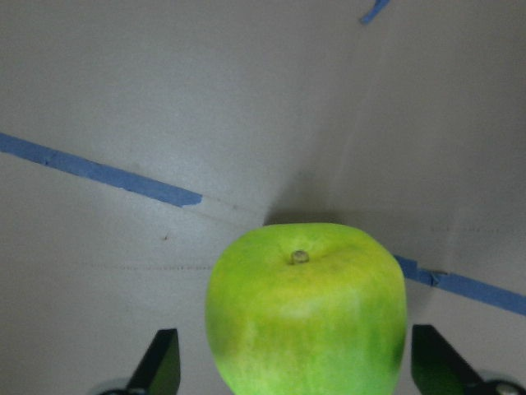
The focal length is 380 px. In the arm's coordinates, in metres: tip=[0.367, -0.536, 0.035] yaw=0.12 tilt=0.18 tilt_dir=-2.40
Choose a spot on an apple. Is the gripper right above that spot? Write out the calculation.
Apple: at (306, 314)
Where the gripper would land: (298, 292)
Offset right in the image ≈ 0.007 m
Offset up in the image ≈ 0.027 m, after correcting for the viewing angle (in raw pixels, the point is below the landing spot)
Image right, in the arm's axes = (cos(yaw), sin(yaw)) = (cos(0.12), sin(0.12)) = (0.993, 0.120)
Image up, in the arm's axes = (-sin(yaw), cos(yaw)) = (-0.120, 0.993)
Move = offset right · image right + offset up · image up = 0.007 · (0.993, 0.120) + 0.027 · (-0.120, 0.993) = (0.004, 0.028) m
Goal = tip + move = (0.367, -0.536) + (0.004, 0.028) = (0.371, -0.508) m
Distance to move = √(0.004² + 0.028²) = 0.028 m
Lined up (within 0.02 m)? 0.028 ≥ 0.02, so no
